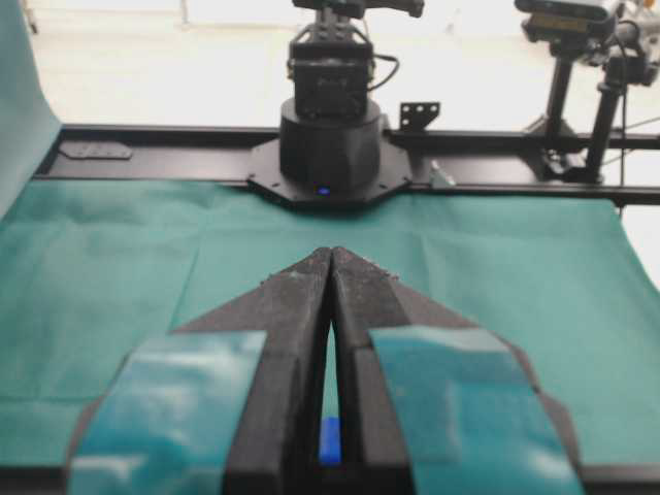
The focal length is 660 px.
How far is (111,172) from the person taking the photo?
2.745ft

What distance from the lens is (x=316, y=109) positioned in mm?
747

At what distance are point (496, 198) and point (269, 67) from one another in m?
3.246

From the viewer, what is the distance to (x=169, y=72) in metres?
3.740

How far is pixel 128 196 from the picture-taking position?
0.760m

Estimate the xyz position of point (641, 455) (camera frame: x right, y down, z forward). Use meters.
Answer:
(0.228, 0.149, 0.459)

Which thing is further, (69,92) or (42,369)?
(69,92)

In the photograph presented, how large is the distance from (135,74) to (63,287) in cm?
334.8

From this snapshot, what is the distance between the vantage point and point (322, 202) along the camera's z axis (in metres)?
0.733

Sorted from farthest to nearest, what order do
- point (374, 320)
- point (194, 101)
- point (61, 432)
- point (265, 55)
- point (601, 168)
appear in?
point (265, 55) → point (194, 101) → point (601, 168) → point (61, 432) → point (374, 320)

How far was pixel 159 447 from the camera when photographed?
74 millimetres

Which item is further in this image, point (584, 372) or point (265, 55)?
point (265, 55)

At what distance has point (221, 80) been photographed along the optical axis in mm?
3627

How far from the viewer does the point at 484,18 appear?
4.060m

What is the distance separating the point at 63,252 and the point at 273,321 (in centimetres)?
61.9

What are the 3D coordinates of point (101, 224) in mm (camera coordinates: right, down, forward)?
(-238, -21, 718)

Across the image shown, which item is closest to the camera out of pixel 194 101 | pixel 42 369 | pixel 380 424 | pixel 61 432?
pixel 380 424

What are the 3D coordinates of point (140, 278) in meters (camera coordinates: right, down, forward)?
(-0.172, 0.034, 0.634)

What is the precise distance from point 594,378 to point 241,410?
50.2 centimetres

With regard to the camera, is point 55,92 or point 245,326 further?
point 55,92

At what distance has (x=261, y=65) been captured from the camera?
12.680ft

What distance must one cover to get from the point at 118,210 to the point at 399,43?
359.3cm

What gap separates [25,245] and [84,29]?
4.250m
